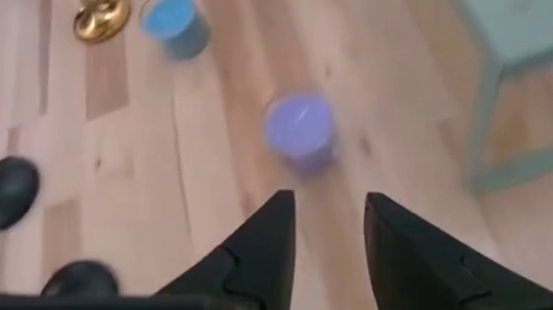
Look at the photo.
Question: Where would you grab the blue holder at (x=173, y=23), its right or left side, to pull it out toward the nearest side edge of the image?
Answer: left

Question: Suppose a half-photo thumbnail must exclude the part of the gold candle stick holder at (x=101, y=19). Which half, left or right, should it show?
Answer: right

Question: To push the gold candle stick holder at (x=101, y=19) off the farther of the photo's left and right edges, which side of it do I poke, left or right?
Answer: left

